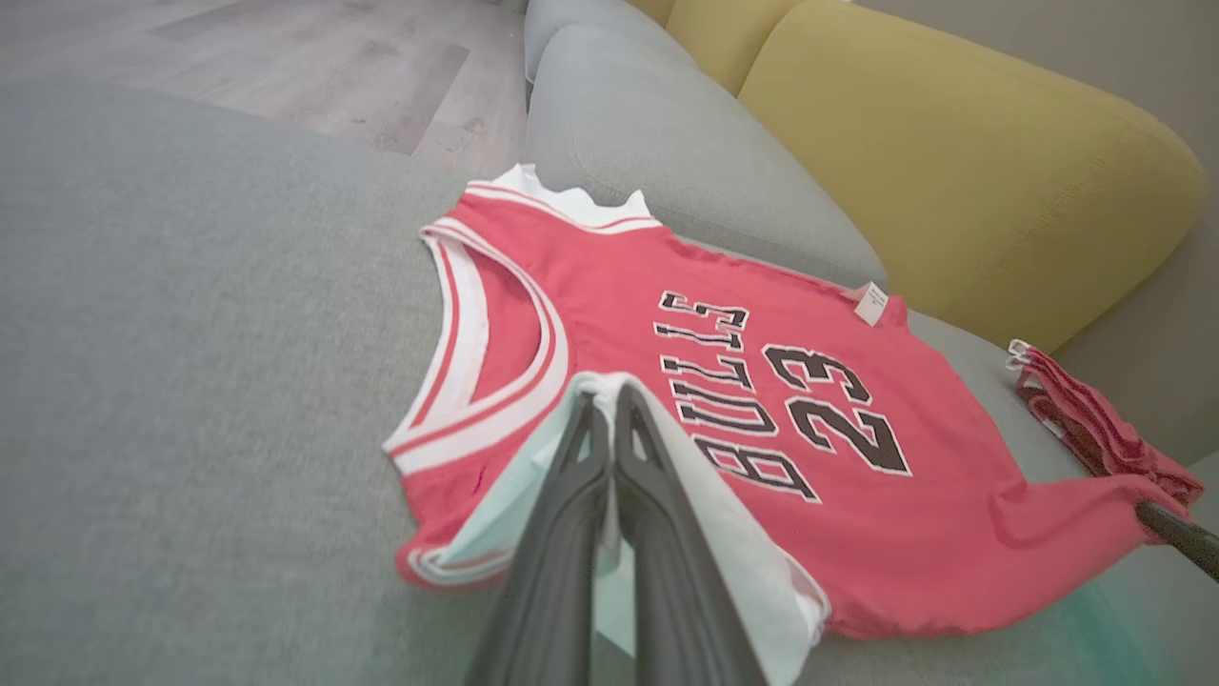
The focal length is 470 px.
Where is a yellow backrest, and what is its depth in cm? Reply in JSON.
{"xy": [1017, 189], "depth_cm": 62.9}
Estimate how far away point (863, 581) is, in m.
0.209
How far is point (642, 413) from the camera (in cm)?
9.4
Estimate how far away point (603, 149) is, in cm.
61.3
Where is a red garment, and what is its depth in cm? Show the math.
Pixel: (1069, 403)
Opposite edges: (1080, 459), (1118, 416)
Size in the image = √((1118 - 1080)² + (459 - 416)²) = 57 px
Actual size ≈ 5.0 cm
Distance from the camera = focal length · actual size / size in the image = 470 · 5.0 / 57 = 41.2 cm
